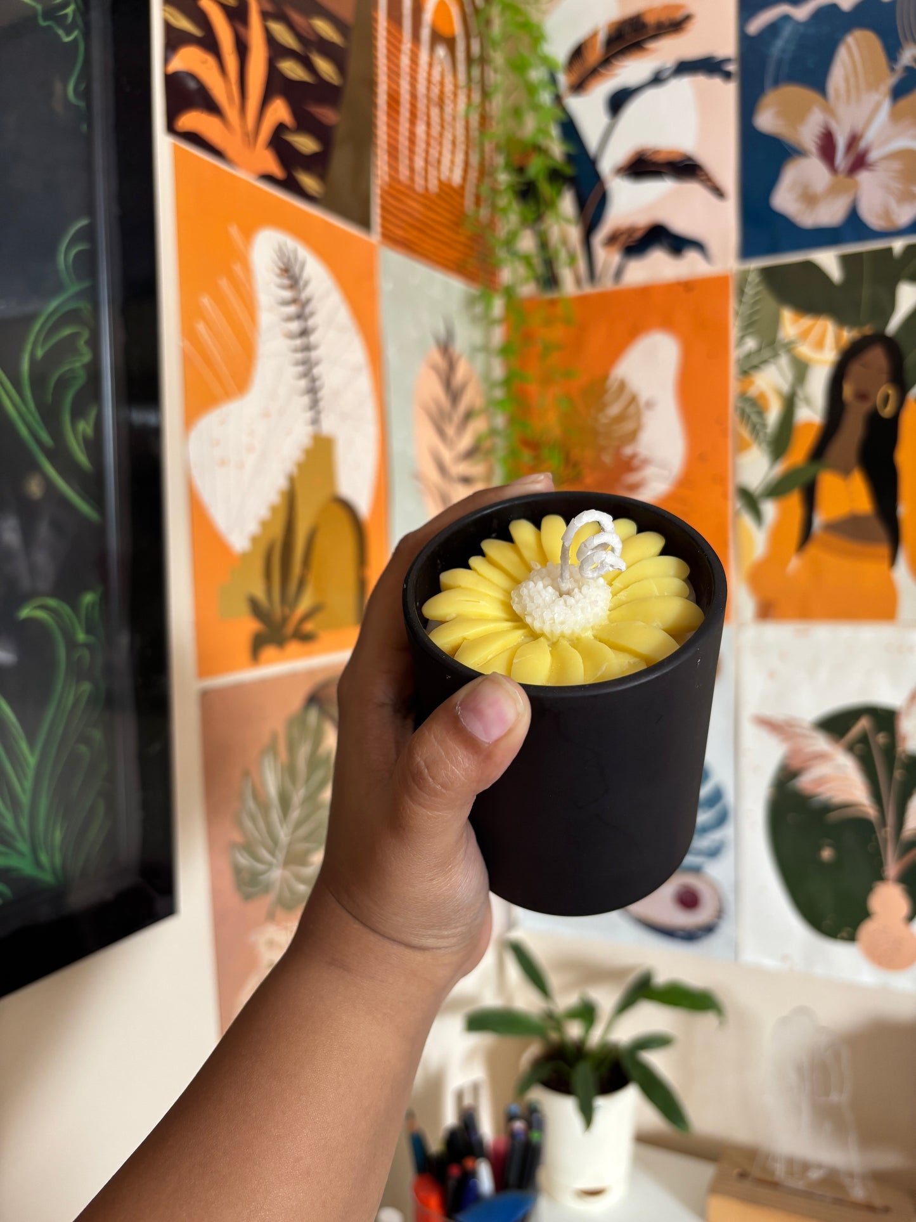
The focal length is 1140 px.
What's the white ceramic planter's width? Measure in millimeters. Return JSON.
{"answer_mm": 92}
How about the potted green plant near (591, 1080), does it exceed 350 mm across? Return JSON.
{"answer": false}
How far is the white ceramic planter from where the picture was taken? Measure in millimeters. Return JSON.
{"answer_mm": 879}
What's the overall length of the orange poster near (277, 420)? Measure in millimeters. Return JSON.
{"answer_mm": 296}
Seen from the camera, which is farther off, the potted green plant near (591, 1080) or the orange poster near (277, 420)? Return JSON.
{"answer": "potted green plant"}
